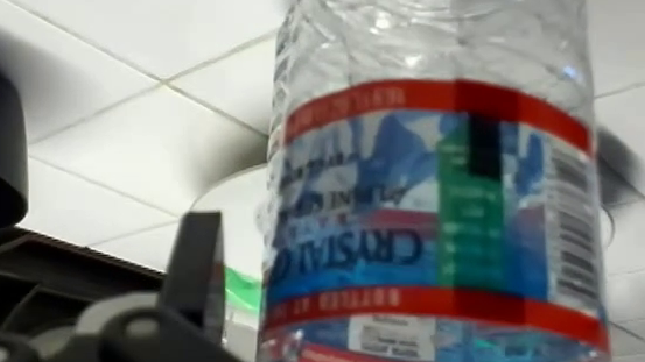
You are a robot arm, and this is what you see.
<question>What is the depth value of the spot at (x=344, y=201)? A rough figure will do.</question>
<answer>Roughly 141 mm.</answer>
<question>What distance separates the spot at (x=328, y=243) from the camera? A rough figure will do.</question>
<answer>Maybe 140 mm.</answer>
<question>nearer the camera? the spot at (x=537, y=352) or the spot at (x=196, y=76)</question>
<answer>Pretty sure it's the spot at (x=537, y=352).</answer>
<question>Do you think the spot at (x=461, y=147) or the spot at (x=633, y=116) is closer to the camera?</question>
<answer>The spot at (x=461, y=147) is in front.</answer>
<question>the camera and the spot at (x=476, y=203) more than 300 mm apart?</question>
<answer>No</answer>
